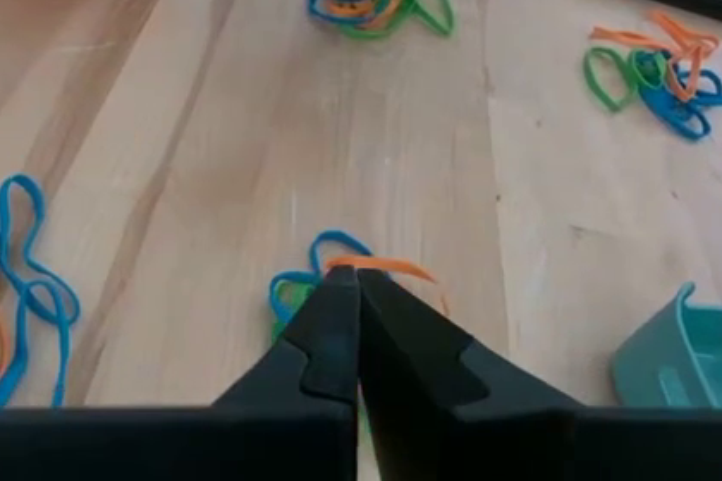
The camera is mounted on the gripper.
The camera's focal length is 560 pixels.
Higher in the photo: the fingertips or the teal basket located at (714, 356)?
The fingertips
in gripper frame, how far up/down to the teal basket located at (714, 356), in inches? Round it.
Down: 5 inches
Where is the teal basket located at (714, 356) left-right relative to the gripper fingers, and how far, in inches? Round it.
Right: 8 inches
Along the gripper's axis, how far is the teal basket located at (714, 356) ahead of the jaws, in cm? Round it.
Approx. 15 centimeters
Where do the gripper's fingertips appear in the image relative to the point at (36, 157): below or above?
Below
